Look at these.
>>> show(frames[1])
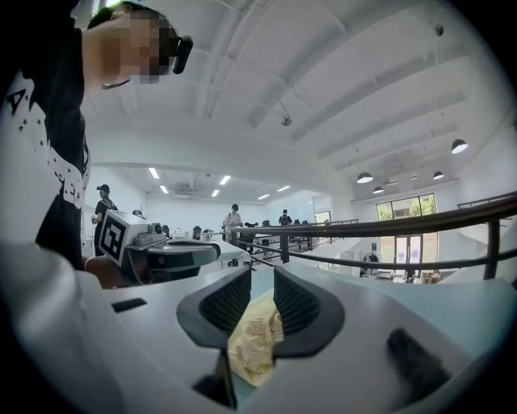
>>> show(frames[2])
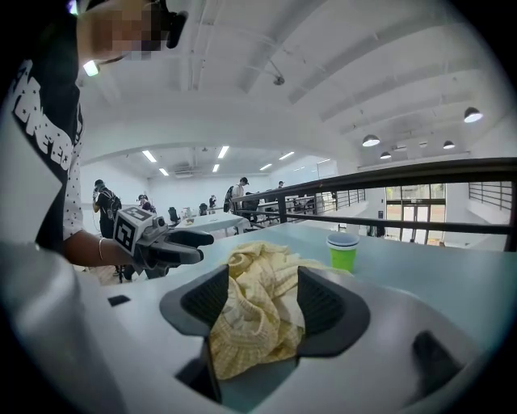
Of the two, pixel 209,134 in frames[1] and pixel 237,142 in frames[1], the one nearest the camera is pixel 209,134 in frames[1].
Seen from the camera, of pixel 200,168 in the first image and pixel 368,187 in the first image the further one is pixel 368,187 in the first image.
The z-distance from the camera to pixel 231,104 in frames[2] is 2.26 m.
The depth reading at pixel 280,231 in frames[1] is 1.18 m.
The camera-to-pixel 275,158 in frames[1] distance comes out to 3.32 m.
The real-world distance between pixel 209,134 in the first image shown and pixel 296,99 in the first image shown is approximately 2.14 m.
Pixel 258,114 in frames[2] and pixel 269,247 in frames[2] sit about 3.36 m from each other.
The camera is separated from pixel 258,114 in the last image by 2.61 m.
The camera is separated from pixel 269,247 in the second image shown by 0.26 m.
